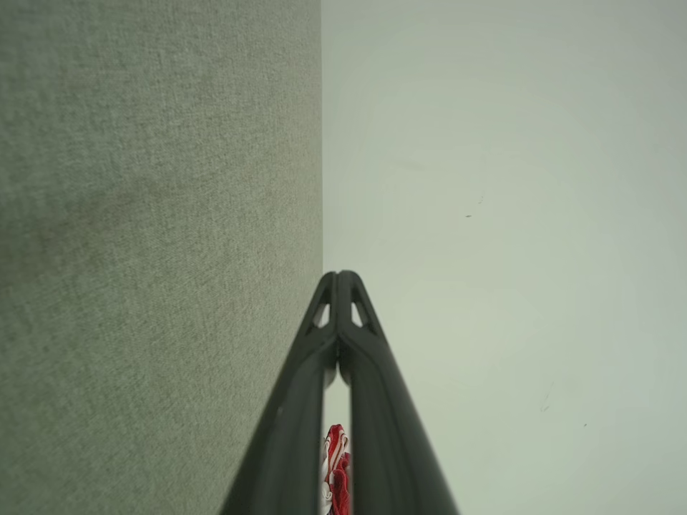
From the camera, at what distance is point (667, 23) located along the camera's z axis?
0.333 m

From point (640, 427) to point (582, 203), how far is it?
0.340 metres

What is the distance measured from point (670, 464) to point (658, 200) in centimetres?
41.6

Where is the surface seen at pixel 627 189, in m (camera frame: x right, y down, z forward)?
(0.297, -0.071, 0.364)

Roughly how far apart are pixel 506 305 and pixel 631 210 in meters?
0.164

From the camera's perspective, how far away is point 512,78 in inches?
14.05

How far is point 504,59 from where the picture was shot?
1.167ft

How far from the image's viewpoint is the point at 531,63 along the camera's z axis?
0.349 meters

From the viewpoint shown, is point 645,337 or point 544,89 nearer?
point 544,89

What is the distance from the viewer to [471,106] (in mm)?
372

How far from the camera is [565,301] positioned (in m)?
0.412

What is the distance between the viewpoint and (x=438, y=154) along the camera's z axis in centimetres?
38.7

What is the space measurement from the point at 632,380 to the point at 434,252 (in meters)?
0.321

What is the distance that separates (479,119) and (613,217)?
0.181 metres

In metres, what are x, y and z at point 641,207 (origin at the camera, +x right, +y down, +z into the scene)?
(0.319, -0.054, 0.372)

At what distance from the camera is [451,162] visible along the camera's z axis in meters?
0.387

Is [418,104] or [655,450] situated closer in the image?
[418,104]

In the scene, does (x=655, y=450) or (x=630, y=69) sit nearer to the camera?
(x=630, y=69)

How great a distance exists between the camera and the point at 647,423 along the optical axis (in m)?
0.472

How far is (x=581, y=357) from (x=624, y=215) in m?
0.184

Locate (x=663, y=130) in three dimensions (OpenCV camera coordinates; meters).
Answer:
(0.331, -0.131, 0.353)
